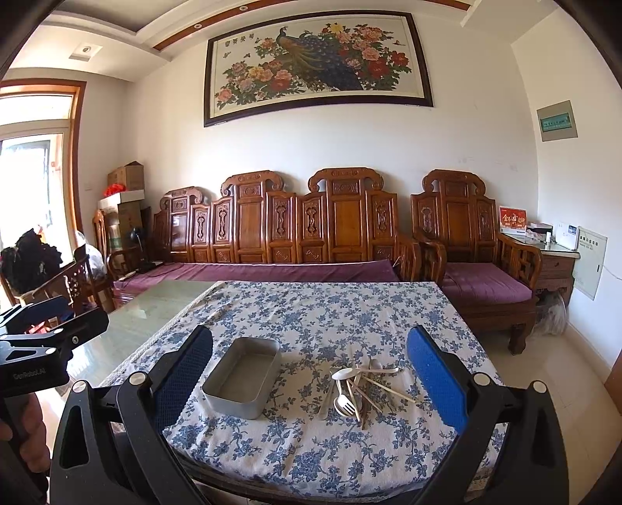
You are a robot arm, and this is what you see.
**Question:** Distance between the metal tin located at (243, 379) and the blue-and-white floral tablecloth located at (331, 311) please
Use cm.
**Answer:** 39.1

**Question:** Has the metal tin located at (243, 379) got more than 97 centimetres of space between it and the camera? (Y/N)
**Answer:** N

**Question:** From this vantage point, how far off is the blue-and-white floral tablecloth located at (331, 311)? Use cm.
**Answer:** 79.6

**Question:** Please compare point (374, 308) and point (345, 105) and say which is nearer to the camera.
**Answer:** point (374, 308)

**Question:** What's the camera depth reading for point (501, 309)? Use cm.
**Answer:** 92.2

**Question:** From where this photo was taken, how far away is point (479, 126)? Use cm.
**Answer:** 128.2

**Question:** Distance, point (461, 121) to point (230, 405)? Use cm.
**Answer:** 208.8

